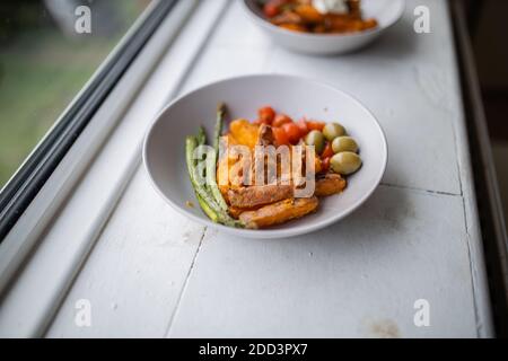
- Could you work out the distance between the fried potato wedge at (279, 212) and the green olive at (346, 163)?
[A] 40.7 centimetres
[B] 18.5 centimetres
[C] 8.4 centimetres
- [C] 8.4 centimetres
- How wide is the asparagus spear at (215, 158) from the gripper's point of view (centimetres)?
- 0.9 centimetres.
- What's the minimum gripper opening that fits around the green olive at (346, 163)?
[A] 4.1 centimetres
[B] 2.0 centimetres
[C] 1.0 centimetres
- [B] 2.0 centimetres
